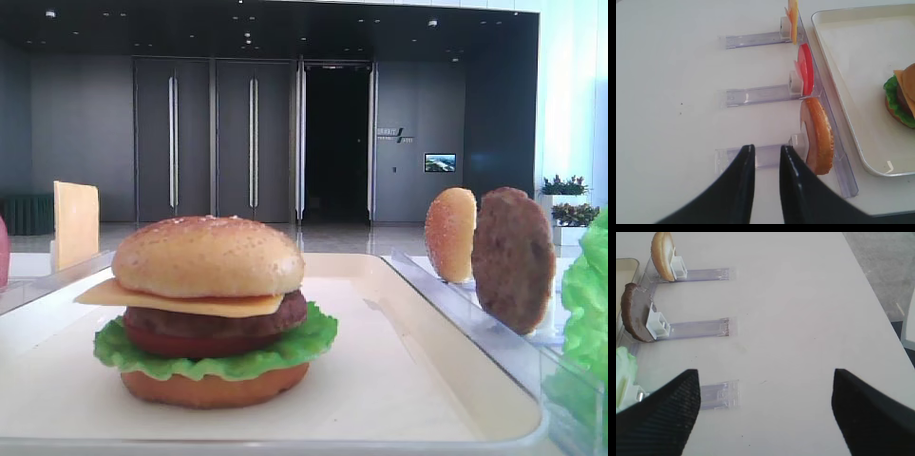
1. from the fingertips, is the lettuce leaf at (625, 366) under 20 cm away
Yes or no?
No
